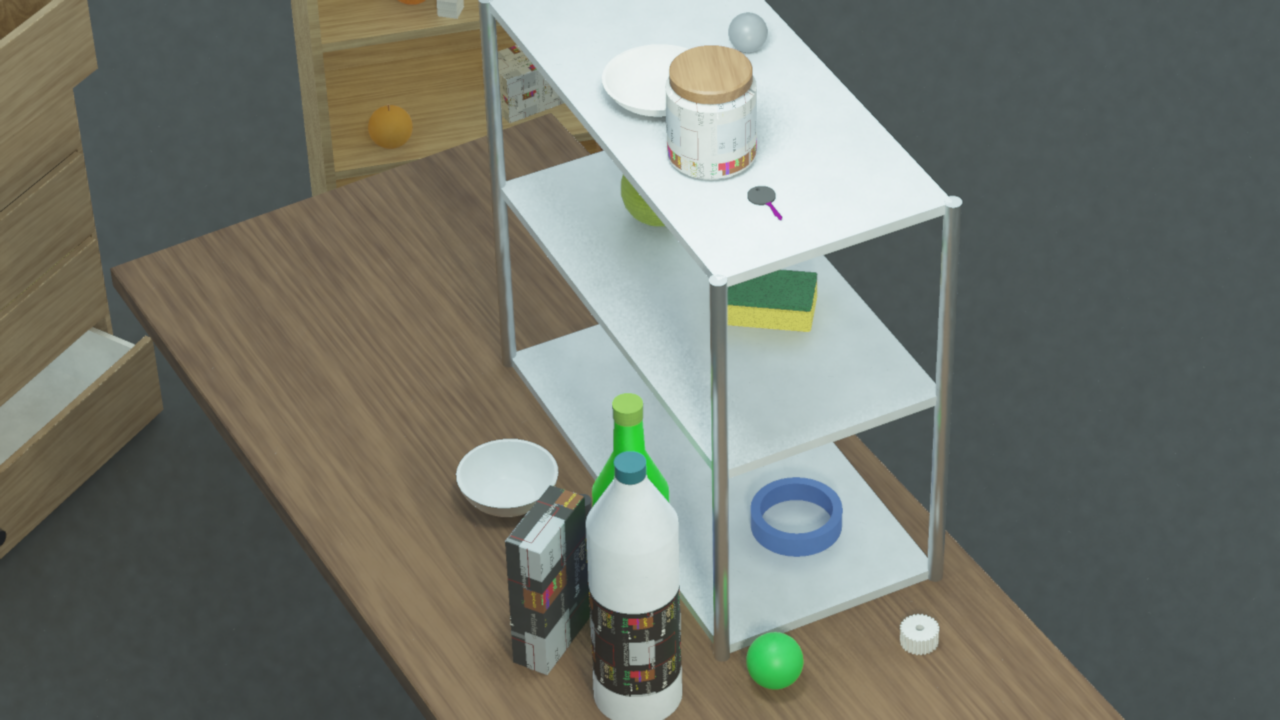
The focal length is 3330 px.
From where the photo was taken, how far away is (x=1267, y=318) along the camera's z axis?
4733 mm

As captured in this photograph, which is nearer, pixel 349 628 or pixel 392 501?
pixel 392 501

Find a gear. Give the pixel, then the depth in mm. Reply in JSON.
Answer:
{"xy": [919, 634], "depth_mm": 3349}

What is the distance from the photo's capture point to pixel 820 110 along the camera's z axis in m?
3.238

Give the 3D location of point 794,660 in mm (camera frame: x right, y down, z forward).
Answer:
(153, 297, 3292)

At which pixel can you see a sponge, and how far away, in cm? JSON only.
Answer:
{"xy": [774, 301], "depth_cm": 334.0}

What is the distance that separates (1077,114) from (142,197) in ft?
4.691

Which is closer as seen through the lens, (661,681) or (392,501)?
(661,681)

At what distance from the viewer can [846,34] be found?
5.290m

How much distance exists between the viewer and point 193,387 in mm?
3709

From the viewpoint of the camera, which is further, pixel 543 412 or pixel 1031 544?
pixel 1031 544

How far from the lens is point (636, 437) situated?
10.539ft

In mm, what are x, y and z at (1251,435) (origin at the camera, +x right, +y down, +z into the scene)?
(834, 103, 4545)

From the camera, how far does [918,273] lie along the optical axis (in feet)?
15.841

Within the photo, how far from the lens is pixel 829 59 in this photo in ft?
17.190

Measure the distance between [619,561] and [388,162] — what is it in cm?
163.4

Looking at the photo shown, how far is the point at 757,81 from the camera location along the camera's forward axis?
327.7 cm

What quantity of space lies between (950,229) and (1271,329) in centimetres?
169.3

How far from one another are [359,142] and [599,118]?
152.2cm
